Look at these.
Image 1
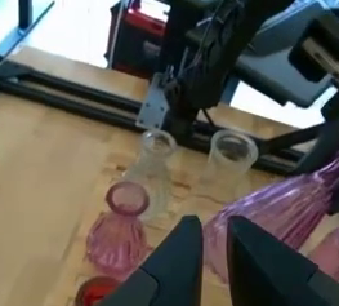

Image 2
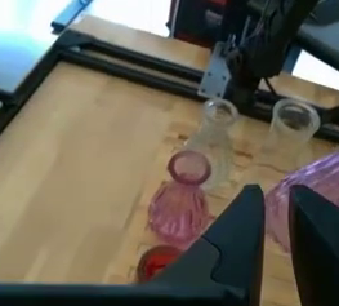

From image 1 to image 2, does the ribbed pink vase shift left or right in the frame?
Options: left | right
right
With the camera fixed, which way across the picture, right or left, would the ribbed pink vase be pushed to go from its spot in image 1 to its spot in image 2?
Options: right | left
right
